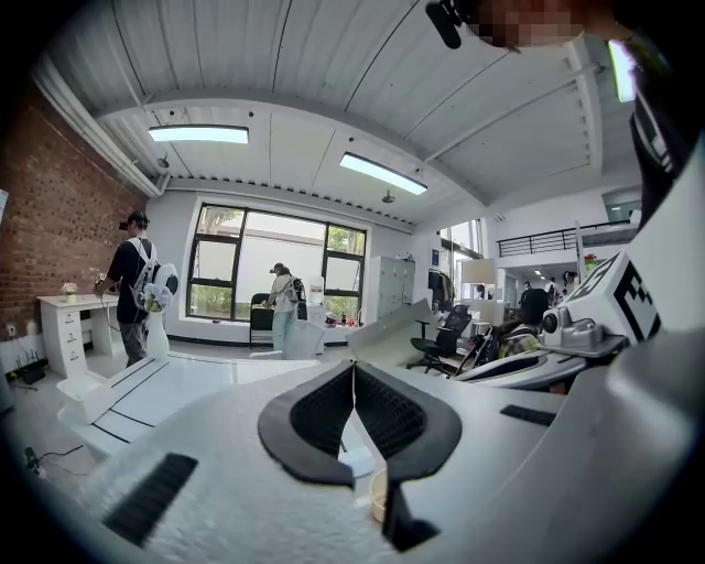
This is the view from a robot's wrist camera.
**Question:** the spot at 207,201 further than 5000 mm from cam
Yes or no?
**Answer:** No.

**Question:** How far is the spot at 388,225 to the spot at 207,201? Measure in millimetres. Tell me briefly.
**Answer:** Straight-line distance, the spot at 388,225 to the spot at 207,201: 3814 mm.

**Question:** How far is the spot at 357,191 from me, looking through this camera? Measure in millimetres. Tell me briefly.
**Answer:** The estimated depth of the spot at 357,191 from the camera is 2756 mm.

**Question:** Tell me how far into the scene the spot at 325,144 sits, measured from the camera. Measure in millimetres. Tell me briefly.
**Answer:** From the lens, the spot at 325,144 is about 1727 mm away.

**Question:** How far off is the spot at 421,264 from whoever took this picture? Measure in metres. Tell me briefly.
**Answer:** Seen from the camera, the spot at 421,264 lies at a depth of 3.727 m.

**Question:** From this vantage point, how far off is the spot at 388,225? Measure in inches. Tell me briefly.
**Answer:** In this image, the depth of the spot at 388,225 is roughly 144.9 in.

